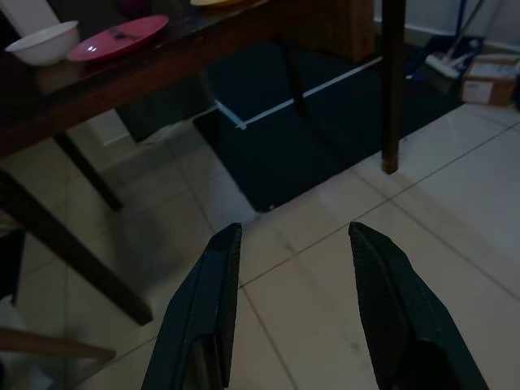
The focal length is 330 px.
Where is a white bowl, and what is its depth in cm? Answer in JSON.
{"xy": [44, 48], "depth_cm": 66.2}
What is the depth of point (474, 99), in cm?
120.9
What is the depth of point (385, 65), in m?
0.869
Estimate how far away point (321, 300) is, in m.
0.840
